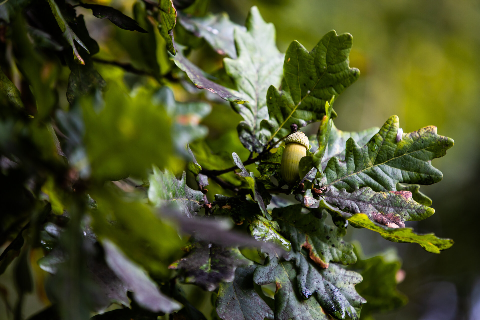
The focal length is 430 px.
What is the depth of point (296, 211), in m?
0.213
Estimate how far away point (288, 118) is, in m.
0.229
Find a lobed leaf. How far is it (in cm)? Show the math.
Pixel: (255, 77)
Endpoints: (252, 150), (256, 7)
Span in the image = sqrt((256 - 252)^2 + (150 - 7)^2) = 143 px
Real span ≈ 8.3 cm
Depth = focal length * real span / span in the image = 430 * 8.3 / 143 = 25.0 cm
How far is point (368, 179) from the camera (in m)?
0.214
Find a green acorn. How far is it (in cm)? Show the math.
Pixel: (293, 155)
Endpoints: (287, 183), (296, 125)
Span in the image = sqrt((296 - 287)^2 + (183 - 125)^2) = 59 px
Real span ≈ 2.8 cm
Depth = focal length * real span / span in the image = 430 * 2.8 / 59 = 20.4 cm
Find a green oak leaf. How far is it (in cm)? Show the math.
Pixel: (379, 228)
Endpoints: (297, 198), (447, 248)
Span in the image = sqrt((447 - 297)^2 + (248 - 198)^2) = 158 px
Real span ≈ 6.9 cm
Depth = focal length * real span / span in the image = 430 * 6.9 / 158 = 18.8 cm
